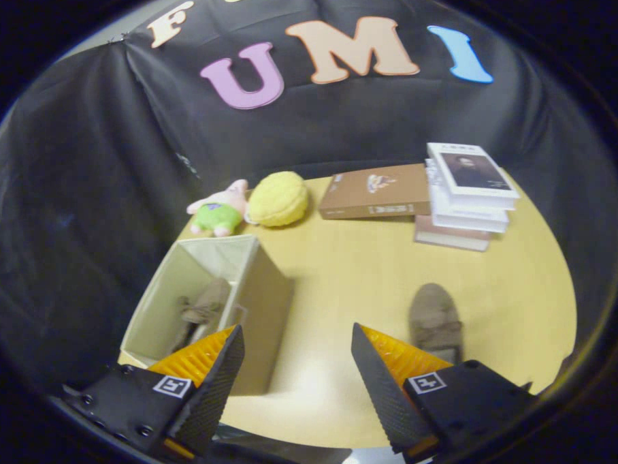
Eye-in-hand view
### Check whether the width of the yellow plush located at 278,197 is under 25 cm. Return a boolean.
True

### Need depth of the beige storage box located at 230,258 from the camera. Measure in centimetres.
About 38.9 cm

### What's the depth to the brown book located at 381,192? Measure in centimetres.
About 49.2 cm

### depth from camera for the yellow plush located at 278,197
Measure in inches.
About 21.1 in

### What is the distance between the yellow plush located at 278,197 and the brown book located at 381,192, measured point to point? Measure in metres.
About 0.249 m

